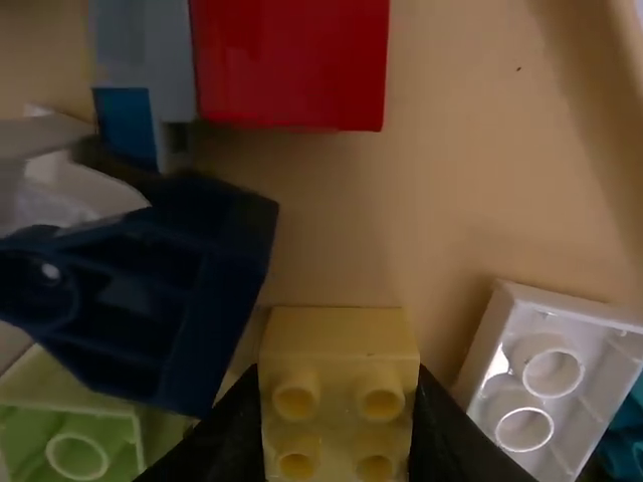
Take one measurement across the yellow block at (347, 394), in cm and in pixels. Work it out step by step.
Real size ≈ 3.1 cm
Endpoints: (260, 394), (414, 394)
Size in the image = 414 - 260 = 154 px
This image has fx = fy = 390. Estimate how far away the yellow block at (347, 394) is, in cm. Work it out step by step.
Distance = focal length · real size / size in the image = 390 · 3.1 / 154 = 7.9 cm
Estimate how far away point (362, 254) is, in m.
0.089
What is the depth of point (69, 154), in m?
0.070
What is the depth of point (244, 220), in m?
0.070
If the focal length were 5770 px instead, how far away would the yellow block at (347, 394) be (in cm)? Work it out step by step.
Distance = focal length · real size / size in the image = 5770 · 3.1 / 154 = 116.1 cm
